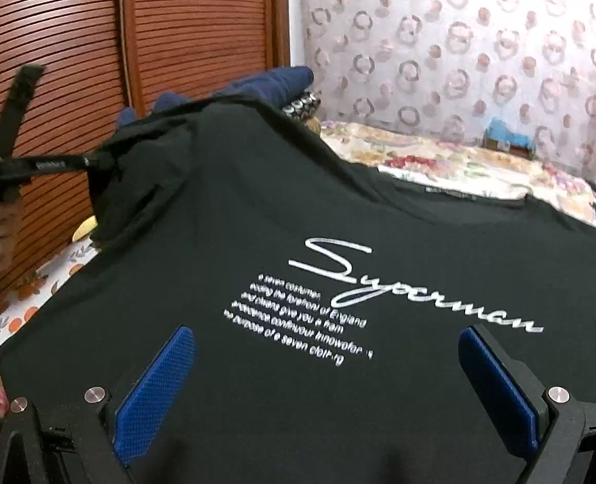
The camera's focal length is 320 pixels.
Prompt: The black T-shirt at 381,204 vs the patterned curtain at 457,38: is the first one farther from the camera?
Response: no

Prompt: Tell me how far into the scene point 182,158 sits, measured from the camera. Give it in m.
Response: 0.360 meters

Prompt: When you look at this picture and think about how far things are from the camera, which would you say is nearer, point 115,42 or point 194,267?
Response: point 194,267

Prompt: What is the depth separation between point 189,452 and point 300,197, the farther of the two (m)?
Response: 0.212 meters

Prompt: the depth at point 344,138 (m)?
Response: 1.383 meters

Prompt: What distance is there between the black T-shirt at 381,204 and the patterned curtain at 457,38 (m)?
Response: 1.866 meters

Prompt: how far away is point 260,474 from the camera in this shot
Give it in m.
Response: 0.157 meters

